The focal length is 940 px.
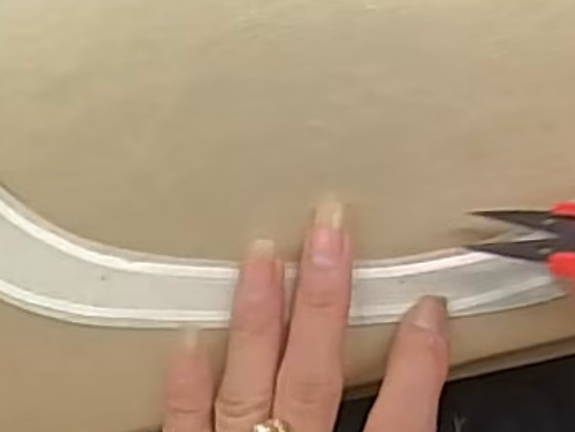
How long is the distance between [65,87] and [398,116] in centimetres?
9.4

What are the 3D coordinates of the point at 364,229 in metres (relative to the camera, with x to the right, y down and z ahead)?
(0.023, 0.004, 0.273)

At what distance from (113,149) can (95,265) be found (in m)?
0.033

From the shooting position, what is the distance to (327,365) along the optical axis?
10.32 inches

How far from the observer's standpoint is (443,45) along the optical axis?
263 mm

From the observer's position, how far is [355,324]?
0.910 ft

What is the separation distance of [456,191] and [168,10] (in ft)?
0.317

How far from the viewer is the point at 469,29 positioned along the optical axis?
0.262 metres

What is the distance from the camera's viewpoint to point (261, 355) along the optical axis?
0.266 metres

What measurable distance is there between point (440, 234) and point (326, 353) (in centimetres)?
4.7

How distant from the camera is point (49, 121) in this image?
10.54 inches

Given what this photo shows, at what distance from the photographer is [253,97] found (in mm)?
267

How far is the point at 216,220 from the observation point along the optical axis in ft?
0.895

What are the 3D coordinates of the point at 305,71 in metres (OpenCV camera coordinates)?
(0.005, -0.041, 0.266)

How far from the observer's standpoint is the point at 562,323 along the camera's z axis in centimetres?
27.5

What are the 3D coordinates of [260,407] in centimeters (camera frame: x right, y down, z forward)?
(-0.7, 5.2, 26.6)

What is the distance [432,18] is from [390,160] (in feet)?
0.139

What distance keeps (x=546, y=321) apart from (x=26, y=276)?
0.489 feet
